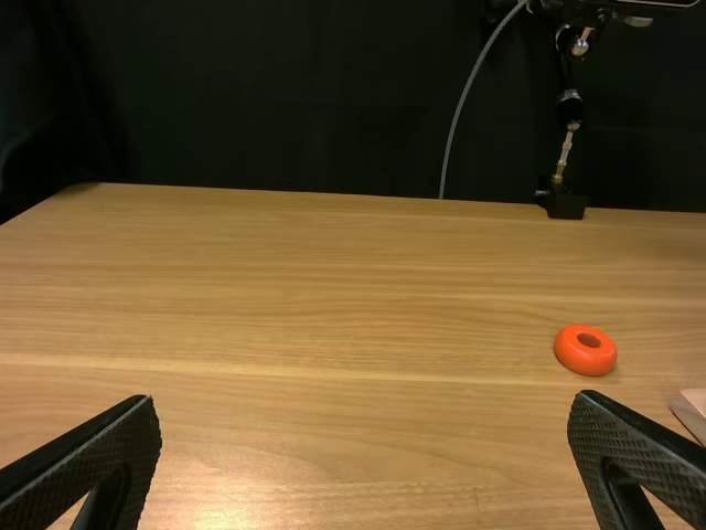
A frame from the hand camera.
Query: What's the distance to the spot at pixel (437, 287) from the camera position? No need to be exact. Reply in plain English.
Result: The spot at pixel (437, 287) has a depth from the camera of 41 cm.
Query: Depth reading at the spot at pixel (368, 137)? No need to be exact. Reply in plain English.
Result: From the look of it, the spot at pixel (368, 137) is 68 cm from the camera.
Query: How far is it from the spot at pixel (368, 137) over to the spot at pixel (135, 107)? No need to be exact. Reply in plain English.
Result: distance from the spot at pixel (368, 137) to the spot at pixel (135, 107) is roughly 36 cm
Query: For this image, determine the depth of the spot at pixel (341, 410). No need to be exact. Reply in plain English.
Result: From the lens, the spot at pixel (341, 410) is about 28 cm away.
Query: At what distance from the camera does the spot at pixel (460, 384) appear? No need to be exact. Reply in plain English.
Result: In camera coordinates, the spot at pixel (460, 384) has a depth of 31 cm.
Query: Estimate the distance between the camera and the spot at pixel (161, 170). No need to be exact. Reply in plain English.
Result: From the viewpoint of this photo, the spot at pixel (161, 170) is 71 cm away.
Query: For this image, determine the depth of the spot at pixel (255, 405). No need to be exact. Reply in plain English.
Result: The range from the camera to the spot at pixel (255, 405) is 28 cm.
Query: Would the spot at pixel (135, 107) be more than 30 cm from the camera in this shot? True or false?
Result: True
